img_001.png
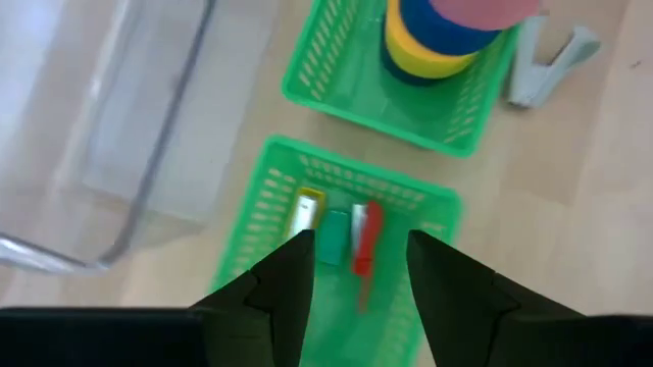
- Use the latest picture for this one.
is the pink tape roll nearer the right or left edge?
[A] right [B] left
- A
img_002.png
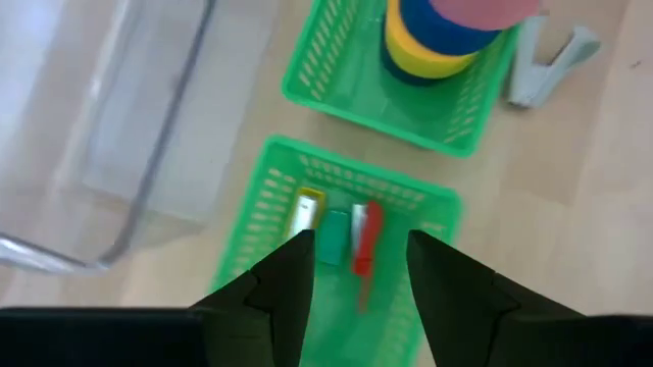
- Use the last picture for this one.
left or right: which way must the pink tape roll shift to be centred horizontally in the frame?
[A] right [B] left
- B
